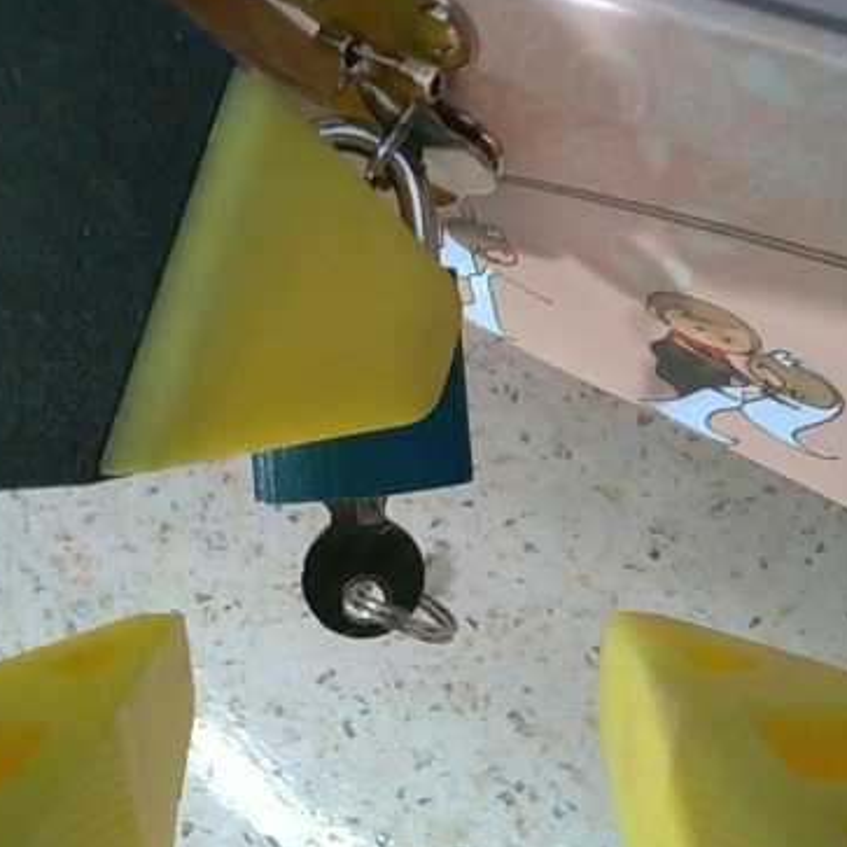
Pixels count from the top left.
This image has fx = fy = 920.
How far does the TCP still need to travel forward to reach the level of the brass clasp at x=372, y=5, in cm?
2.6
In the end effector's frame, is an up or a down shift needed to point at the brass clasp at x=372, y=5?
up
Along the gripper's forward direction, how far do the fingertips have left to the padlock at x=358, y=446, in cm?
1.3
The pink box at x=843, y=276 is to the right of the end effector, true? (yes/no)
Yes
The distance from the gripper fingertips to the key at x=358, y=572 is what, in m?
0.013
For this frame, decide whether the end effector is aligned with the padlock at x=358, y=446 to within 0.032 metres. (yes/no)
Yes
